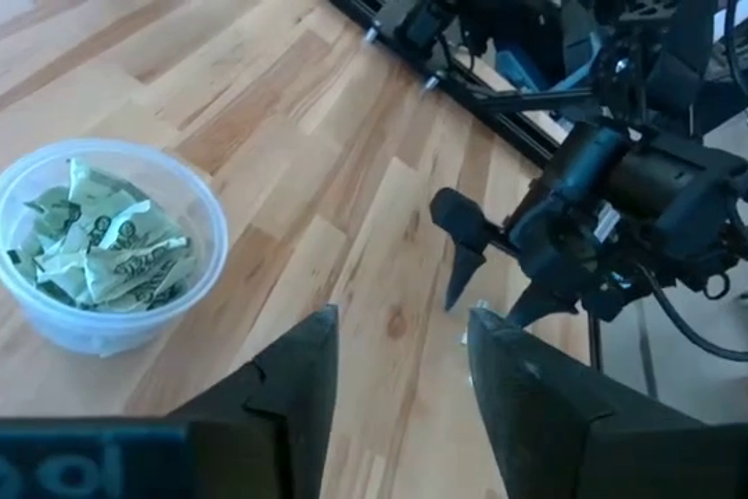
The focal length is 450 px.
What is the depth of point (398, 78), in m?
0.617
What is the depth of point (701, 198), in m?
0.293
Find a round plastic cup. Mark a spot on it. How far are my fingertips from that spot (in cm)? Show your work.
Where the fingertips would meet: pixel (410, 332), depth ≈ 11.0 cm
Round plastic cup: pixel (96, 333), depth ≈ 21.3 cm
Forward = object depth - fingertip depth = 21.3 - 11.0 = 10.3 cm
Right of the fingertips ≈ -14.0 cm
Down from the fingertips ≈ 1.9 cm
Total distance = sqrt(forward^2 + right^2 + down^2) = sqrt(10.3^2 + (-14.0)^2 + 1.9^2) = 17.5 cm
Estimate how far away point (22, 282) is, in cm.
19.3
